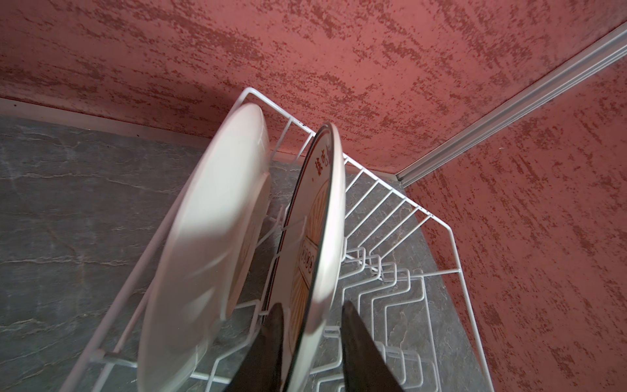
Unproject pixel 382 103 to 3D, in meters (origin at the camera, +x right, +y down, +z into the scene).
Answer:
(0.113, -0.126, 0.341)

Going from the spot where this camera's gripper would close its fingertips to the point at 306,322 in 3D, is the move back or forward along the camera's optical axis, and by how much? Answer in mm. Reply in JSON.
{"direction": "back", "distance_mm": 21}

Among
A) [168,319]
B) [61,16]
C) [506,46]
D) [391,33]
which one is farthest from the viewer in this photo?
[506,46]

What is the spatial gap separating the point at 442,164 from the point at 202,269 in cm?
59.7

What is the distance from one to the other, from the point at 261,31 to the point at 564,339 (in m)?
0.647

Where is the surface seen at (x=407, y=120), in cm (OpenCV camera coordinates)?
(17.8, -11.9, 40.0)

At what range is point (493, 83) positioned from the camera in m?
0.376

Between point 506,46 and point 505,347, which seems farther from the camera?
point 505,347

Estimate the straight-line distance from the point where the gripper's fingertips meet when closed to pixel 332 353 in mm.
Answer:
211

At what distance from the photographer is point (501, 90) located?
40.4cm

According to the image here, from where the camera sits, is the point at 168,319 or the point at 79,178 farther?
the point at 79,178

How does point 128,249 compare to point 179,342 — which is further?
point 128,249

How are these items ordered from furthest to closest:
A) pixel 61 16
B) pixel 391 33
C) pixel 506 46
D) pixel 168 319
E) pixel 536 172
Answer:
pixel 536 172
pixel 506 46
pixel 391 33
pixel 61 16
pixel 168 319

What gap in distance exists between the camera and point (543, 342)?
0.401 m

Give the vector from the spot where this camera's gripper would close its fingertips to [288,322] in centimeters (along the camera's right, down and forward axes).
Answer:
(-1.1, 1.9, 2.8)

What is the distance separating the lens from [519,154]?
0.444 m

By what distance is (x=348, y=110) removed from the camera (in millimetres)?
334

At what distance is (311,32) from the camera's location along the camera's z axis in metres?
0.220

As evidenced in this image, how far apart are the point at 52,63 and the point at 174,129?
4.11 inches

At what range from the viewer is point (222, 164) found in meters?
0.100

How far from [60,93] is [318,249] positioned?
300 millimetres

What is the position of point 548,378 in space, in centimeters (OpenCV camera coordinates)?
(42.9, 31.5, 39.5)

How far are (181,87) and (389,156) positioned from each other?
425 millimetres

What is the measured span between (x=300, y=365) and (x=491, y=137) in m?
0.596

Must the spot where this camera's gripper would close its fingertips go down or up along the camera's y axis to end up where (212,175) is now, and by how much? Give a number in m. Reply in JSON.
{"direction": "up", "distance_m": 0.056}

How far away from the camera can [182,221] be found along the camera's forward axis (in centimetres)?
8.2

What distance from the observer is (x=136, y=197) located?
0.217m
